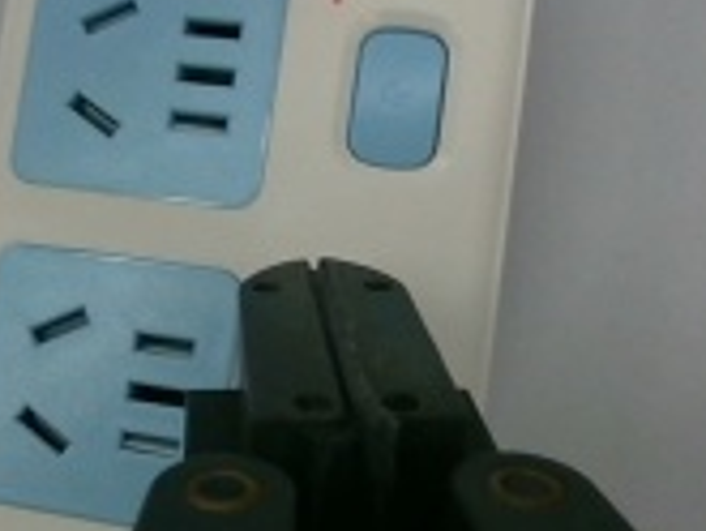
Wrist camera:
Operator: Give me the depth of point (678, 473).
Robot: About 14.4 centimetres
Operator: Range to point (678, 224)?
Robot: About 14.8 centimetres
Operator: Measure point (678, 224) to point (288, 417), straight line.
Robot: About 9.3 centimetres
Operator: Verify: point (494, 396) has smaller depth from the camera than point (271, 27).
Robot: No
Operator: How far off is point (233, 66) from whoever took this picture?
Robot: About 12.2 centimetres
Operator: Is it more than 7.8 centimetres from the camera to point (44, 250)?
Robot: Yes
